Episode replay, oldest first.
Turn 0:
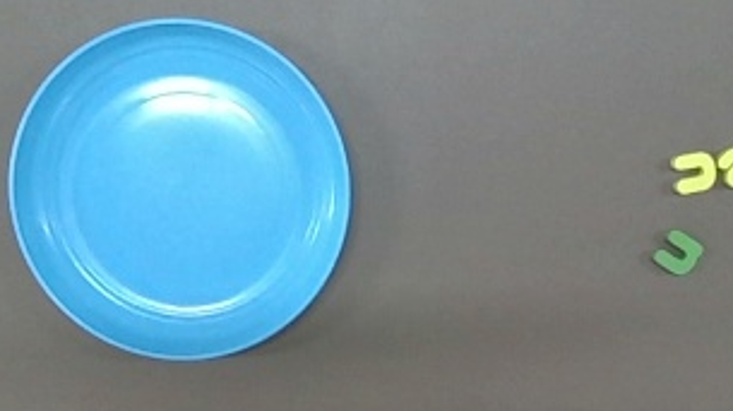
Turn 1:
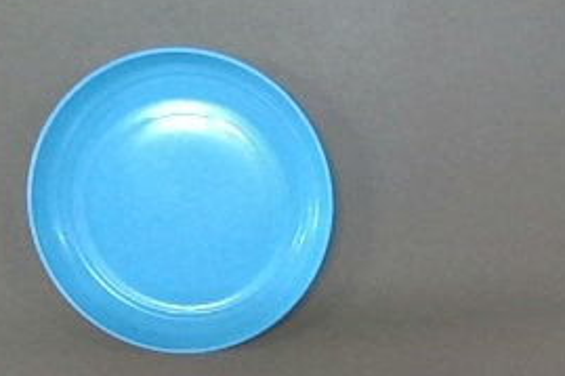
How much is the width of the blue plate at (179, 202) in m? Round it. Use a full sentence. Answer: Measured across, the blue plate at (179, 202) comes to 0.20 m.
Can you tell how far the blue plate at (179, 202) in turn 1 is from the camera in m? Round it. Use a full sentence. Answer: Along the camera's viewing axis, the blue plate at (179, 202) in turn 1 is 0.54 m out.
